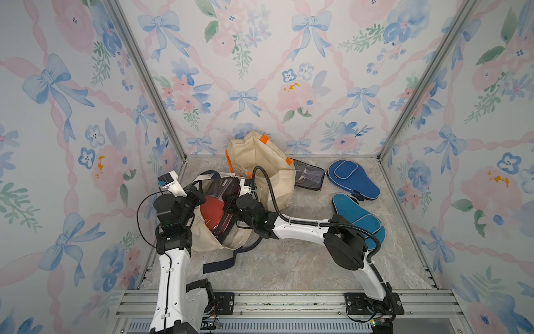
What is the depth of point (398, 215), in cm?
99.8
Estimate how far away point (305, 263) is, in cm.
85.3
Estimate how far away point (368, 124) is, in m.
1.100
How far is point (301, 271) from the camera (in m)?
0.835
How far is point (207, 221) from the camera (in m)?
0.747
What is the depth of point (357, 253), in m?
0.536
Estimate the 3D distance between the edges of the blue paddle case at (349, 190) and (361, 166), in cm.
16.6
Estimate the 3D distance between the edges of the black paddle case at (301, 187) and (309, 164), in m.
0.158
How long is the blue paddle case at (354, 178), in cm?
28.6
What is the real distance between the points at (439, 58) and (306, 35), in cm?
53.1
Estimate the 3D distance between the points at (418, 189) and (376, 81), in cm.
53.3
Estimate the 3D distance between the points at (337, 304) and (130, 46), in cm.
123.4
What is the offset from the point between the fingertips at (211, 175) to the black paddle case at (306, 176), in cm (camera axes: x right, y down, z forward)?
40.7, 0.0, 36.1
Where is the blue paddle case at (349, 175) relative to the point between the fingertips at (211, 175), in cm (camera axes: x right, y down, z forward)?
62.3, -0.5, 33.9
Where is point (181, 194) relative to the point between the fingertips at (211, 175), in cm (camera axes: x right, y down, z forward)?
-6.7, 5.9, -9.3
